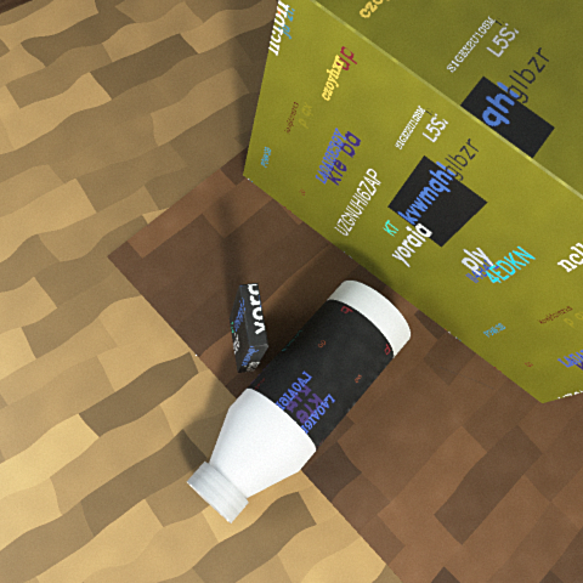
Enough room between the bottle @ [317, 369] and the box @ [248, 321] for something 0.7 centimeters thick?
No
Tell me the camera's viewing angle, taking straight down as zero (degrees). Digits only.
19
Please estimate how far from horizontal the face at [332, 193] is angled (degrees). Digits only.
90
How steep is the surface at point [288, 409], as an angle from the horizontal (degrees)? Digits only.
3
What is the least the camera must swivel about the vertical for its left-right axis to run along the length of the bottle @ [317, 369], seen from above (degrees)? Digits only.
49
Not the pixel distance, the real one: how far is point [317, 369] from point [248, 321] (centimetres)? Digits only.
4.6
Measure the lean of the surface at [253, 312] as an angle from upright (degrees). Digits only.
90
